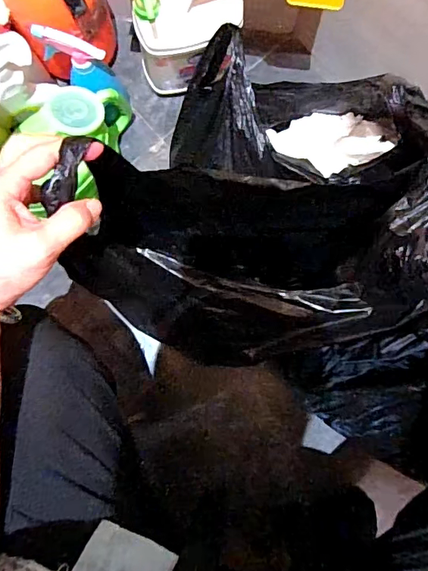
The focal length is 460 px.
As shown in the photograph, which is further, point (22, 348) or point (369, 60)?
point (369, 60)

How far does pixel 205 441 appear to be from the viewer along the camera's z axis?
2.309 feet

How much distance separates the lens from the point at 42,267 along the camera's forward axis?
0.995 ft

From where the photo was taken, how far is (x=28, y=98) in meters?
0.58

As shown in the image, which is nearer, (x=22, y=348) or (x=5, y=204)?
(x=5, y=204)

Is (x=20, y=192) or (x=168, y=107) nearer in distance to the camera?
(x=20, y=192)

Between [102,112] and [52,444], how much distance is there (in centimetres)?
40.3

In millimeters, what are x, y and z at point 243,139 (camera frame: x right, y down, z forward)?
(37, -186, 560)

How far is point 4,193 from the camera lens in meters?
0.29

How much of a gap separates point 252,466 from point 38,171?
1.818 feet

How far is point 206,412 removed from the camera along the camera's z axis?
71.4cm

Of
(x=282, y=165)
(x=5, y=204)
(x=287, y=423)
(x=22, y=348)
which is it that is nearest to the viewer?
(x=5, y=204)

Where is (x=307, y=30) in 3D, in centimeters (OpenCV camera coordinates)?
(15.1, -41.4, 69.9)

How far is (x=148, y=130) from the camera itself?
743 mm

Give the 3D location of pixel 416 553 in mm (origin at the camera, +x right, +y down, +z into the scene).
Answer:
(176, 231, 430)

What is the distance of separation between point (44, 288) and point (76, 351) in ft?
1.00

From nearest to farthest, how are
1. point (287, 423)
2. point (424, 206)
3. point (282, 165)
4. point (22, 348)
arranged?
point (424, 206) < point (22, 348) < point (282, 165) < point (287, 423)

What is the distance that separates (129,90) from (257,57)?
0.746 ft

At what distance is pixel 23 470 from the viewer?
1.252ft

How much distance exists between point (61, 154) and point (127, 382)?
45.5 cm

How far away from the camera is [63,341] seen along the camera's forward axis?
1.424ft

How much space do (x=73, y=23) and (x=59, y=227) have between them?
0.44m

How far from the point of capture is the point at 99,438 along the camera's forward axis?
430 millimetres
